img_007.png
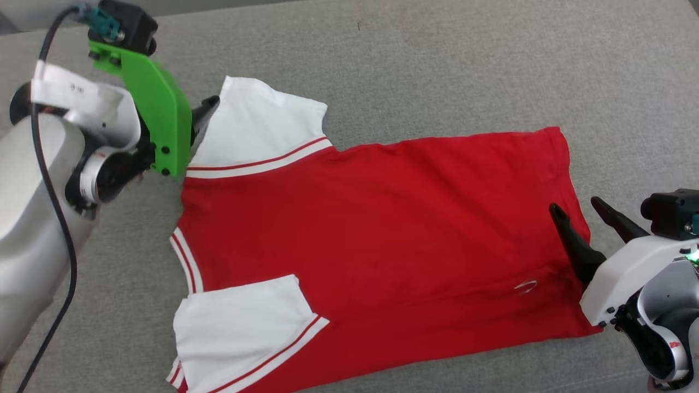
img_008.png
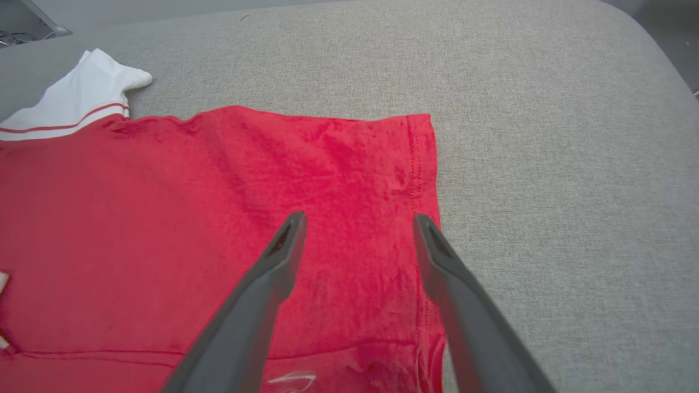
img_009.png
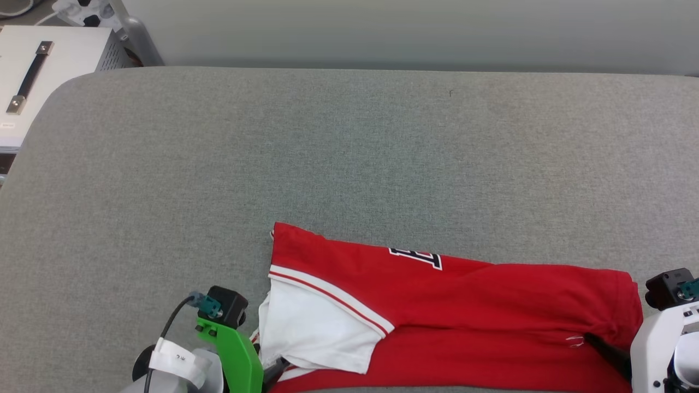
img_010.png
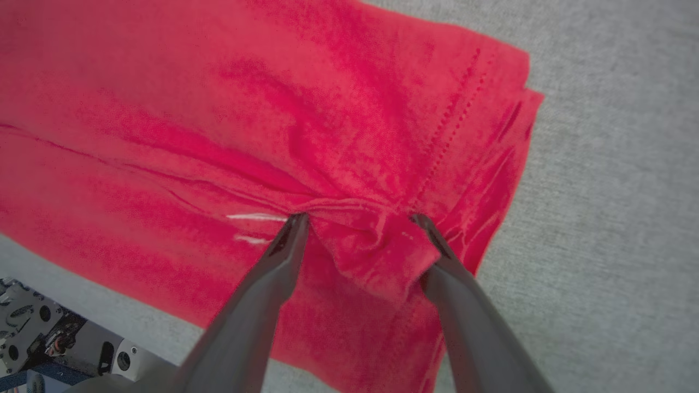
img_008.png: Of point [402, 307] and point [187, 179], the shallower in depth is point [402, 307].
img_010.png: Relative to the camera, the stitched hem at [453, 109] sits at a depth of 8.9cm.
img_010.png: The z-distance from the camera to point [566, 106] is 9.3cm.
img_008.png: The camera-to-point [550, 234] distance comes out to 17.4cm.
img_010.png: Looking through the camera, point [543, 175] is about 9.5cm away.
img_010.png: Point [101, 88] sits 11.5cm from the camera.
